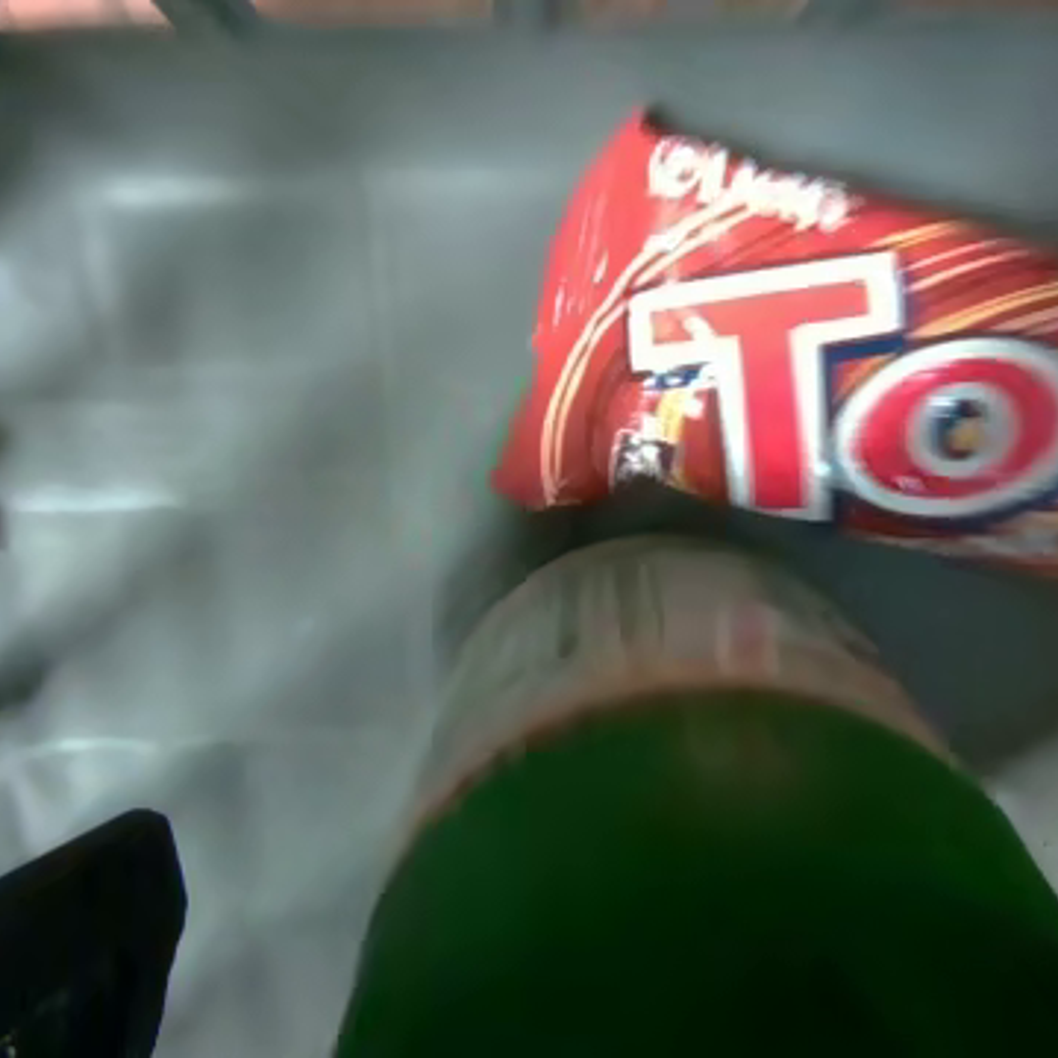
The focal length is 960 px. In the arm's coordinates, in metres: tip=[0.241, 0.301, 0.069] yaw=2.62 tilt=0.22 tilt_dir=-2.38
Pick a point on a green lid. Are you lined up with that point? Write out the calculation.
Green lid: pixel (706, 880)
Going straight down, the gripper lands at: (598, 663)
Gap right in the picture ≈ 0.004 m
Gap up in the picture ≈ 0.016 m (measured in the arm's xy plane; from this camera angle, the point appears below the landing spot)
Picture right, in the arm's axes = (cos(yaw), sin(yaw)) = (cos(2.62), sin(2.62)) = (-0.867, 0.498)
Picture up, in the arm's axes = (-sin(yaw), cos(yaw)) = (-0.498, -0.867)
Move = gap right * picture right + gap up * picture up = 0.004 * (-0.867, 0.498) + 0.016 * (-0.498, -0.867) = (-0.011, -0.012) m
New position = tip + move = (0.241, 0.301) + (-0.011, -0.012) = (0.230, 0.289) m
Length of the move = sqrt((-0.011)^2 + (-0.012)^2) = 0.016 m
Lined up (within 0.02 m)? 0.016 < 0.02, so yes
